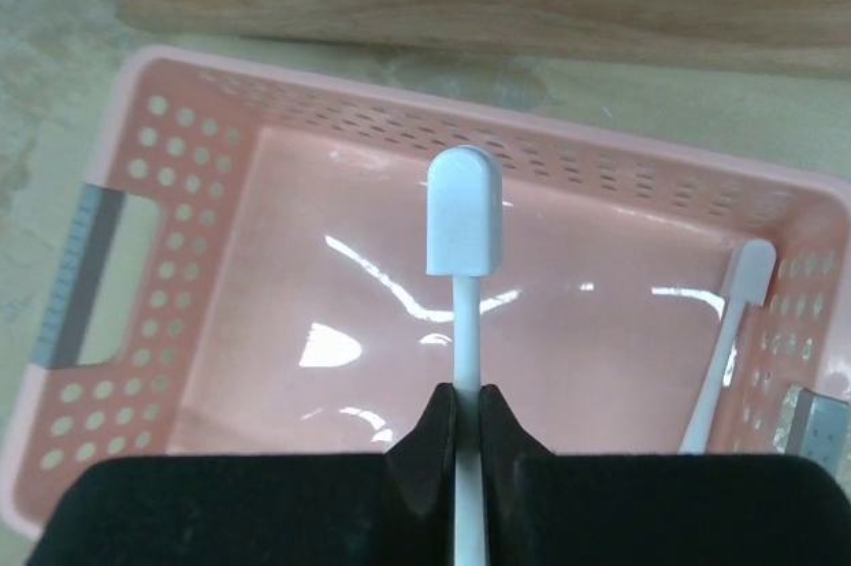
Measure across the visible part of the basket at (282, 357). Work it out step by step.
True size ≈ 29.8 cm
Edge pixels: (55, 283), (845, 431)
Size in pixels = √((845 - 55)² + (431 - 283)²) = 804 px
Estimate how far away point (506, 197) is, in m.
0.288
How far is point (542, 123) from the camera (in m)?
0.202
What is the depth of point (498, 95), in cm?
29.7
